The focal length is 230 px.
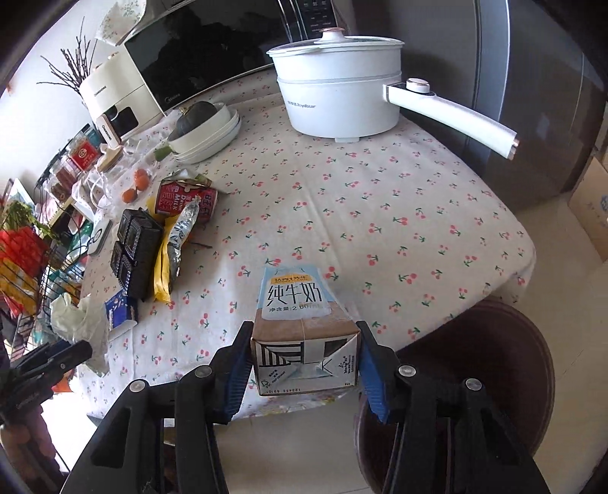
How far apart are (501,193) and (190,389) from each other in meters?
0.657

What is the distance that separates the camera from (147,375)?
0.735 feet

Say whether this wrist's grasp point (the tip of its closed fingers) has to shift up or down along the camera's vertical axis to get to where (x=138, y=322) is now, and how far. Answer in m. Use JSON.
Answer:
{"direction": "down", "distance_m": 0.043}

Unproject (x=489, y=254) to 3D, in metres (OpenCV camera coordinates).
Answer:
(0.207, -0.014, 0.203)

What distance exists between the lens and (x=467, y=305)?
0.188 meters

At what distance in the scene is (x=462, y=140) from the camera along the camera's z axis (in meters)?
0.367

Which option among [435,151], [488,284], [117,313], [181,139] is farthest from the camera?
[181,139]

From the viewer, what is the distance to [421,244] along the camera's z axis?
23.0 centimetres

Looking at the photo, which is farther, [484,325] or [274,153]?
[274,153]

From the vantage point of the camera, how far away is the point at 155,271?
26.3 cm

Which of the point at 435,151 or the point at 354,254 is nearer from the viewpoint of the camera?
the point at 354,254

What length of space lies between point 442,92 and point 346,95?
0.281m

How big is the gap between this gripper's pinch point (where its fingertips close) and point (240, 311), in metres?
0.124

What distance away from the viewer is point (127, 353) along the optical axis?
0.805 ft

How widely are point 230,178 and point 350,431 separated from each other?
55.1 cm

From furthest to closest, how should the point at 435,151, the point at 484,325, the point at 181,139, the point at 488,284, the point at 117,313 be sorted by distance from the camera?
the point at 181,139, the point at 435,151, the point at 117,313, the point at 484,325, the point at 488,284

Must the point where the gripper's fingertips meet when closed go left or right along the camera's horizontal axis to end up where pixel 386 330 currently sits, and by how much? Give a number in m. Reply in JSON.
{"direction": "right", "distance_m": 0.070}

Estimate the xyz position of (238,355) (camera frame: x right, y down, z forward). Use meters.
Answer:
(-0.027, 0.036, 0.088)

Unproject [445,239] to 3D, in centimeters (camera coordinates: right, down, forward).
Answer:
(15.6, -3.1, 22.7)

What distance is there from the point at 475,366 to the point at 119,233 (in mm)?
619

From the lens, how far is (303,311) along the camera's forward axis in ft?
0.378

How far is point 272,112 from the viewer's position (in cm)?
46.5

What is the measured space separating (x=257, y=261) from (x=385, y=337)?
0.523 ft

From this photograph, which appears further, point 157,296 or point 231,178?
point 231,178

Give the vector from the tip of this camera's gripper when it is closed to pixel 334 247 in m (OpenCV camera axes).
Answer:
(0.030, -0.057, 0.120)

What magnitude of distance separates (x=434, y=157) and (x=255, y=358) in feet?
1.215

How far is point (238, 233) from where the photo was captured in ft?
0.956
